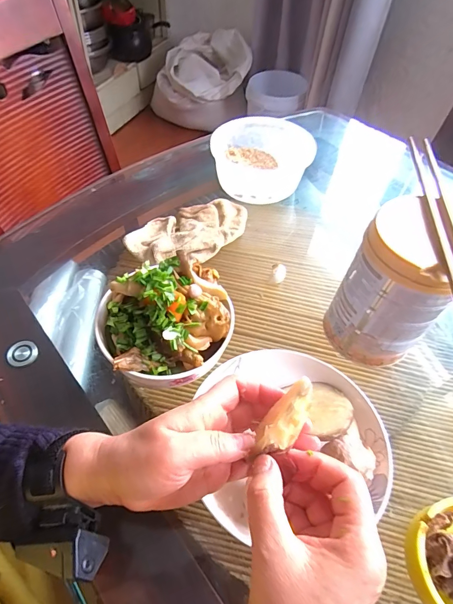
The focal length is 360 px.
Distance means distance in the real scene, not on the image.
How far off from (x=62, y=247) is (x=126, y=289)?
23.0cm

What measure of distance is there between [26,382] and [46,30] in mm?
668

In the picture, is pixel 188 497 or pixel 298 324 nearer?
pixel 188 497

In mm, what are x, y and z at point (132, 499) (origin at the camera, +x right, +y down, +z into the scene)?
(-66, 138, 240)

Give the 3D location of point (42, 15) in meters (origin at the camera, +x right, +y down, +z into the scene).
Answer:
(-0.344, -0.530, 0.668)

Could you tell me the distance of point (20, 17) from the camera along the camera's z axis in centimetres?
64.0

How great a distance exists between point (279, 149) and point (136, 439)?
56.1cm

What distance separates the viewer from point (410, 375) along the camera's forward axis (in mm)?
499

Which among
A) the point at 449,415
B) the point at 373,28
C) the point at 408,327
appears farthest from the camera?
the point at 373,28

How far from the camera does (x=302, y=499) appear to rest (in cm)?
25.0

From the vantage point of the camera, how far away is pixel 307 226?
691mm

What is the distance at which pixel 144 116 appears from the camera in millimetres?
2168

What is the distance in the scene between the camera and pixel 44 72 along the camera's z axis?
707 millimetres

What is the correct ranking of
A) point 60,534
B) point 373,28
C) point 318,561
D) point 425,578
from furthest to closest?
point 373,28, point 425,578, point 60,534, point 318,561

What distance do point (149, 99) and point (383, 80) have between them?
4.192 ft

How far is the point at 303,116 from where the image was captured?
31.38 inches

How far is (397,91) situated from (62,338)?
1.68 metres

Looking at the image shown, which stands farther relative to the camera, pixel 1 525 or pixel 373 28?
pixel 373 28

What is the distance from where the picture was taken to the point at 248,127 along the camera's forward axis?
619 millimetres

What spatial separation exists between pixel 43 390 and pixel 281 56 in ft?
6.44

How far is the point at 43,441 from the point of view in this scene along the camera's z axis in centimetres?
25.9

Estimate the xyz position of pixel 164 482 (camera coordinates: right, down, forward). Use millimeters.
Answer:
(-40, 118, 226)

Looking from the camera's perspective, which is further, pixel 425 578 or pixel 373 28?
pixel 373 28
